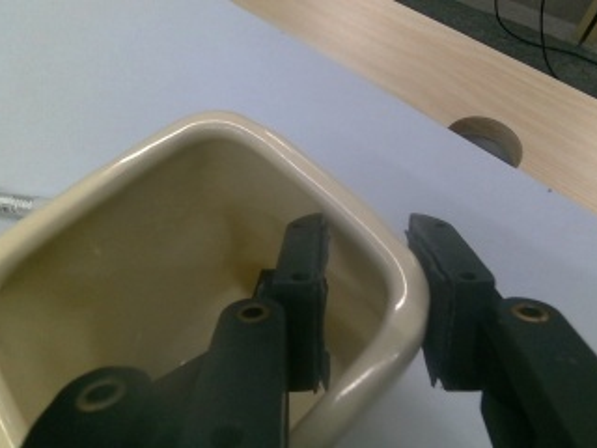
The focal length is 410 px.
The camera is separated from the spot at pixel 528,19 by 46.7 inches.
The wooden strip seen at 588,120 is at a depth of 9.7 inches.
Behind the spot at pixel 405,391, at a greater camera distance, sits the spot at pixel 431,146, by 2.3 inches.
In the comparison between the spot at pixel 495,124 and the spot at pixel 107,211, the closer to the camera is the spot at pixel 107,211.
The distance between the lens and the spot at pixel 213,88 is 10.2 inches.
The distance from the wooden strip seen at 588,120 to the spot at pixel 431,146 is 4.6 inches.
